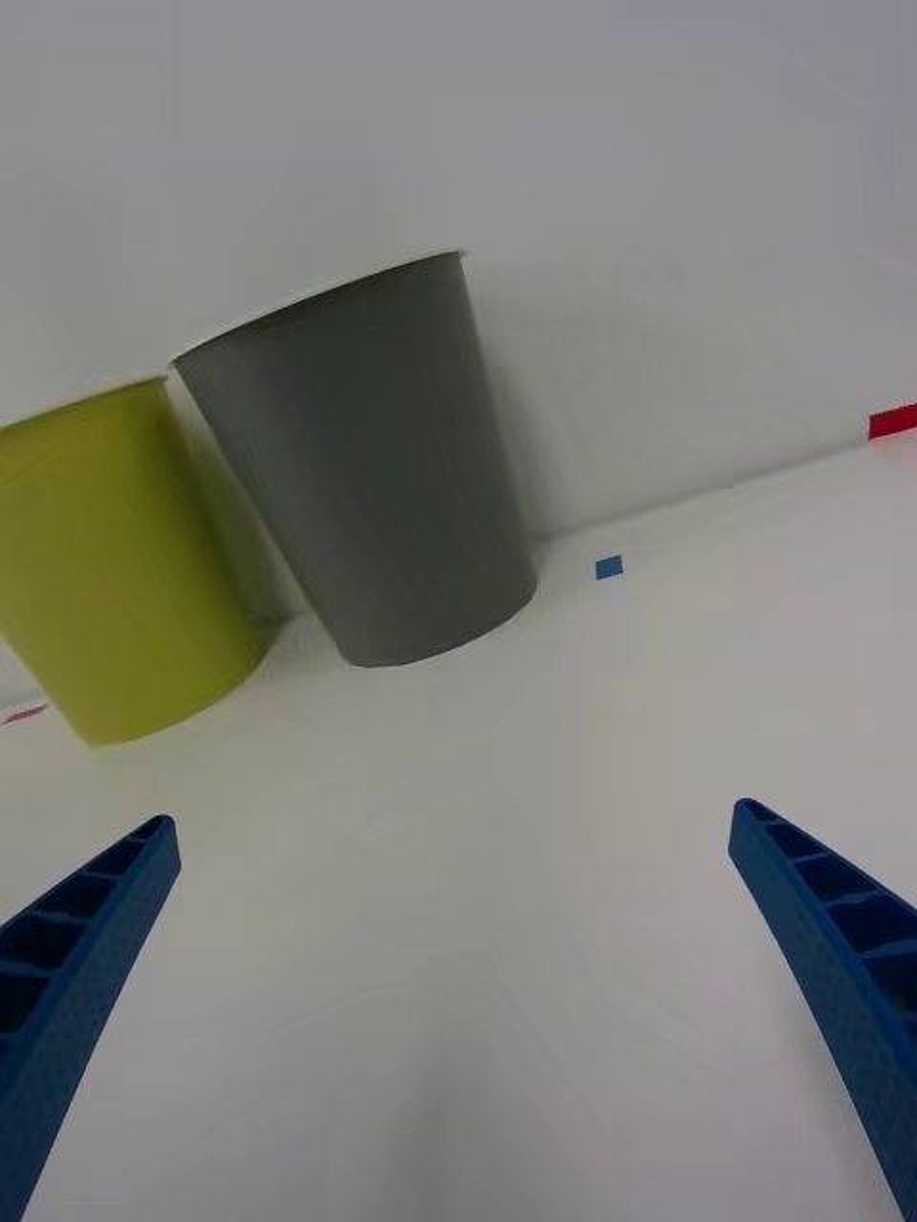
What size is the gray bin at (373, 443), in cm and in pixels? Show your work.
Actual size ≈ 22.8 cm
Edges: (312, 296), (456, 646)
Size in the image = √((456 − 312)² + (646 − 296)²) = 378 px
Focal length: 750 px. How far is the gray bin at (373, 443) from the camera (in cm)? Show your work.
Depth = focal length × actual size ÷ size in the image = 750 × 22.8 ÷ 378 = 45.2 cm
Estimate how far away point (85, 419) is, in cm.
47.8
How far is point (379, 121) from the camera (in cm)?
51.9
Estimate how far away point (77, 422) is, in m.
0.474
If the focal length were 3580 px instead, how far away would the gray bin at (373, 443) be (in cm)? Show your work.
Depth = focal length × actual size ÷ size in the image = 3580 × 22.8 ÷ 378 = 215.9 cm
